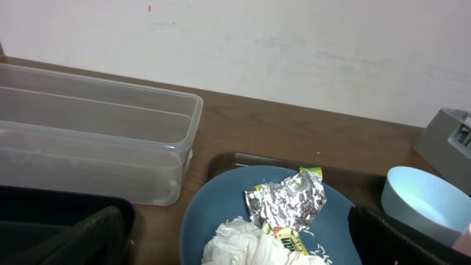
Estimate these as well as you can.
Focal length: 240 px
Along the tool axis, the blue bowl @ (x=216, y=205) sits beyond the tool tip by 14 cm.
The straight-line distance between the gripper tips and the light blue cup @ (x=422, y=201) is 39 cm.
I need to move sideways to line up with the blue bowl @ (x=216, y=205), and the move is 2 cm left.
